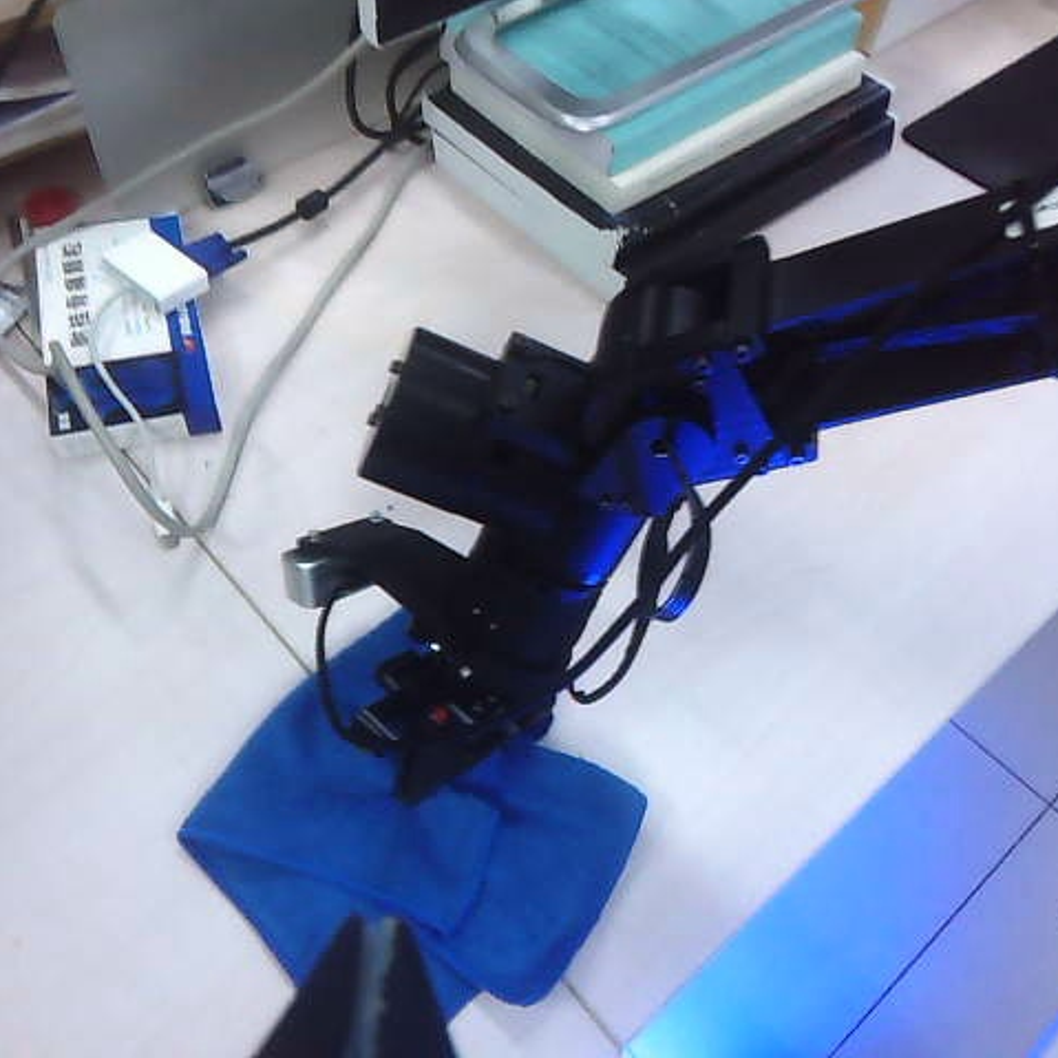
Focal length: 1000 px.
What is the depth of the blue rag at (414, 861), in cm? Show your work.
Actual size ≈ 19.3 cm
Edges: (201, 798), (597, 916)
Size in the image = sqrt((597 - 201)^2 + (916 - 798)^2) = 413 px
Depth = focal length * actual size / size in the image = 1000 * 19.3 / 413 = 46.7 cm
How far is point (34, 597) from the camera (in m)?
0.56
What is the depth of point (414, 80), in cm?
78.1
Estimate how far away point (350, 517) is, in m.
0.59
